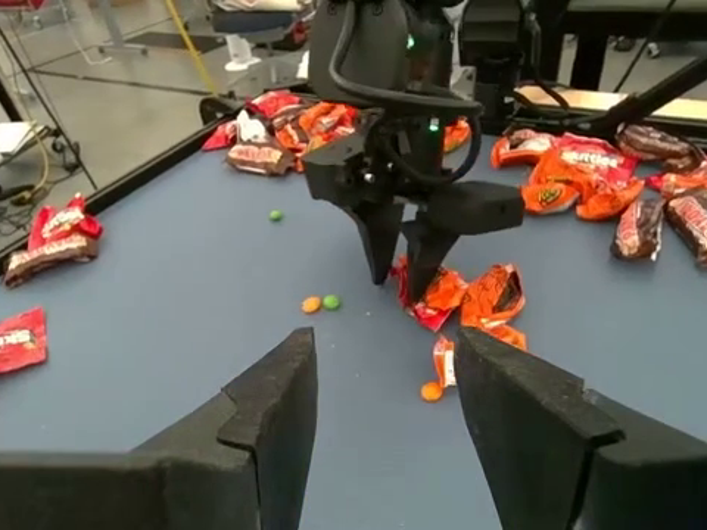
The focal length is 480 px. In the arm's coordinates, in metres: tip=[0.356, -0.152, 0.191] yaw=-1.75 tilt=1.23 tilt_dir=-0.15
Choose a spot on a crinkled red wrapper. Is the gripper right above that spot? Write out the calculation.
Crinkled red wrapper: pixel (2, 348)
Where the gripper would land: below the image
Gap right in the image ≈ -0.315 m
Gap up in the image ≈ 0.195 m
Image right, in the arm's axes = (cos(yaw), sin(yaw)) = (cos(-1.75), sin(-1.75)) = (-0.178, -0.984)
Image up, in the arm's axes = (-sin(yaw), cos(yaw)) = (0.984, -0.178)
Move = gap right × image right + gap up × image up = -0.315 × (-0.178, -0.984) + 0.195 × (0.984, -0.178) = (0.248, 0.275) m
New position = tip + move = (0.356, -0.152) + (0.248, 0.275) = (0.604, 0.123) m
Distance to move = √(0.248² + 0.275²) = 0.370 m
Lined up (within 0.02 m)? 0.370 ≥ 0.02, so no
